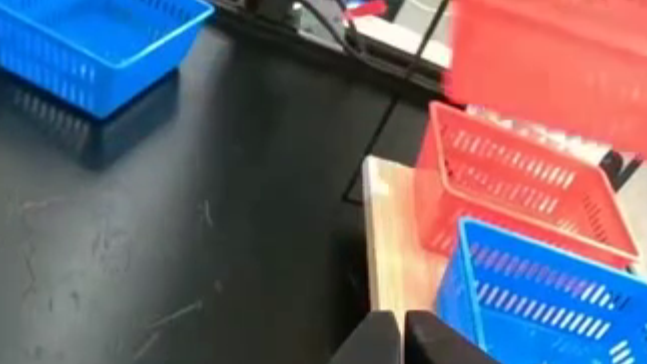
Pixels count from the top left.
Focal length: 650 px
depth to the spot at pixel 35,127 (meters): 0.455
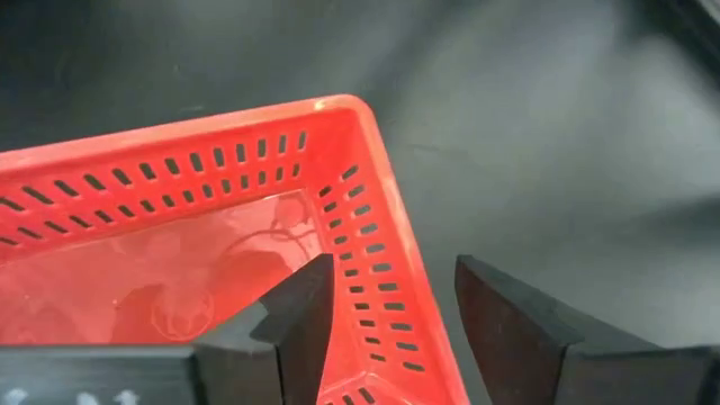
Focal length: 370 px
depth to the spot at pixel 429,129 (meters): 0.150
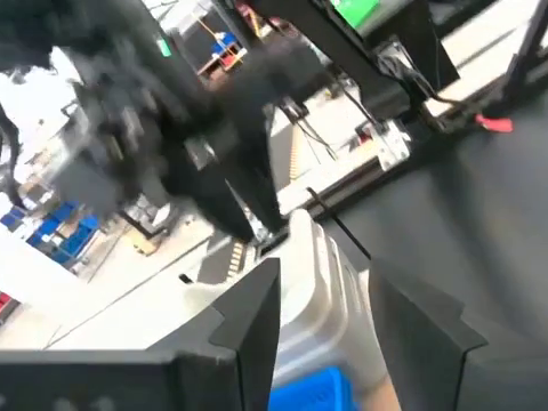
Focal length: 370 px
depth to the spot at pixel 515,131 (meters): 0.529
